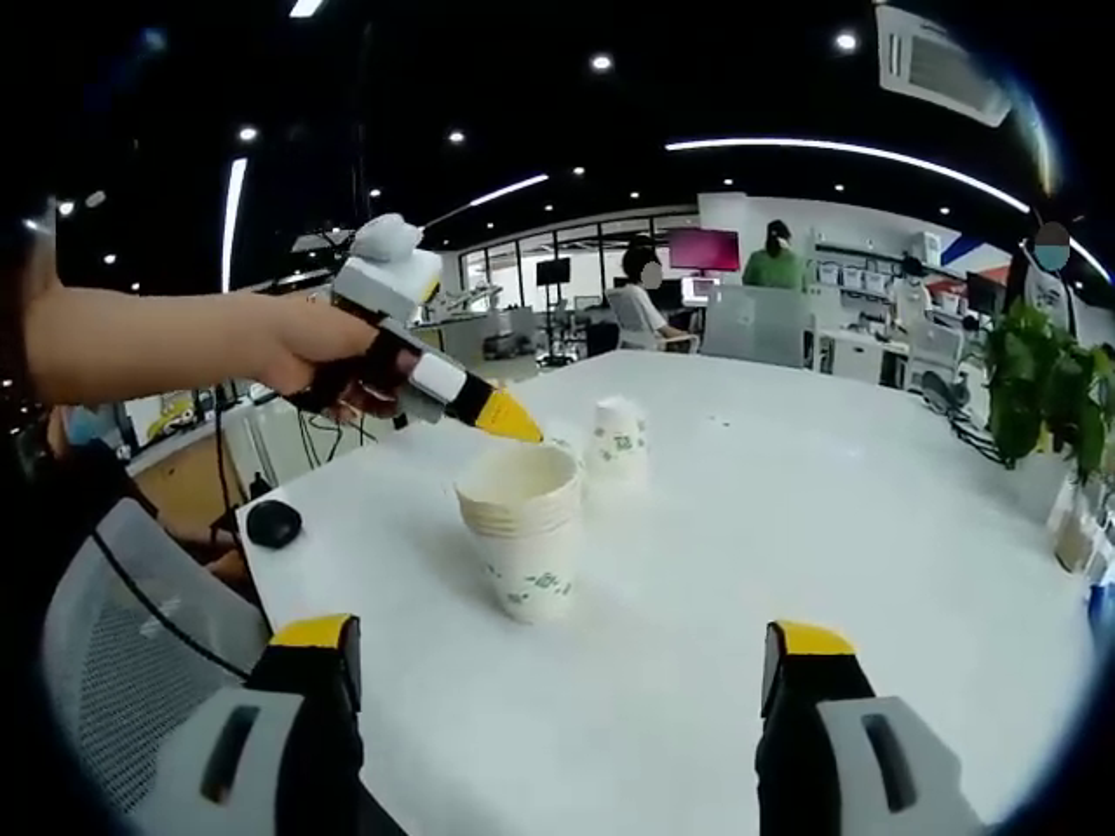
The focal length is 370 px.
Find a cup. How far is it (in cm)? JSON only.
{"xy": [535, 535], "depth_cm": 19.2}
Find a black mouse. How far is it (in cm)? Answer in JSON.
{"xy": [272, 521], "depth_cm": 32.6}
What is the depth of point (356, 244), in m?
0.194
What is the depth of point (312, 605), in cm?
24.3
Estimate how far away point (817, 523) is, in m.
0.287
